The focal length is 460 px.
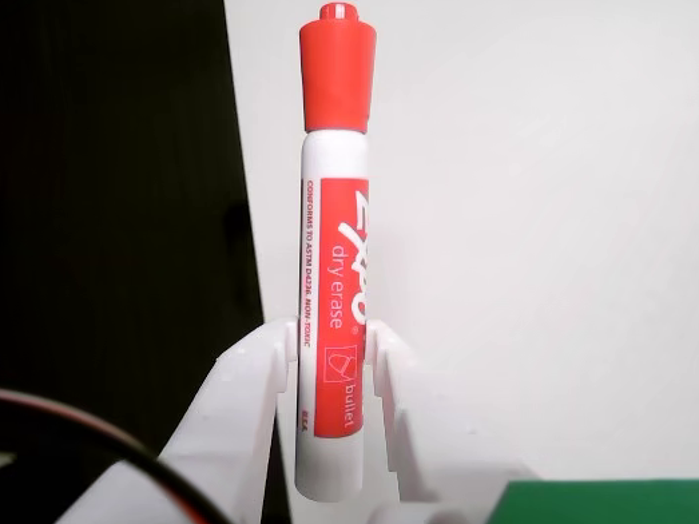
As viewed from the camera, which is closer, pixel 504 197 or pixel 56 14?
pixel 504 197

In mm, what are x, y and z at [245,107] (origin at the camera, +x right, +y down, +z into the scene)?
(-62, -92, 276)

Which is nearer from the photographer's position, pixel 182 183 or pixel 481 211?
pixel 481 211

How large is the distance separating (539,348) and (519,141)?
10.0 cm

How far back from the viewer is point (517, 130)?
8.98 inches

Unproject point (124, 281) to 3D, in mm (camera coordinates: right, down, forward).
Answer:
(-473, 41, 967)

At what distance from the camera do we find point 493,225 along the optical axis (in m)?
0.233

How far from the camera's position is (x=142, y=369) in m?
0.969

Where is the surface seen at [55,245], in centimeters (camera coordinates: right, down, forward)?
(-65.6, -3.7, 102.3)

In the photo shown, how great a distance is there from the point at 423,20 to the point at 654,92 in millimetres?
113

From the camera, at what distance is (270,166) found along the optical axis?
27.1 centimetres

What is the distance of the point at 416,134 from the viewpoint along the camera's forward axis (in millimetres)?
245

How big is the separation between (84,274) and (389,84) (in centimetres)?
97.0

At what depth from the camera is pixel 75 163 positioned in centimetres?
99.0

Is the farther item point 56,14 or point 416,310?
point 56,14

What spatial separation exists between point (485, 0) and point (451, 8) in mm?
17

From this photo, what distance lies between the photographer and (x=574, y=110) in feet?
0.722

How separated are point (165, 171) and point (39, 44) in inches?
17.25

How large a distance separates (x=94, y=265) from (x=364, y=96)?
1023mm

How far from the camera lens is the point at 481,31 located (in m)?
0.233

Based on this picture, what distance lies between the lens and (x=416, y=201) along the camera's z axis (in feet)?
0.804
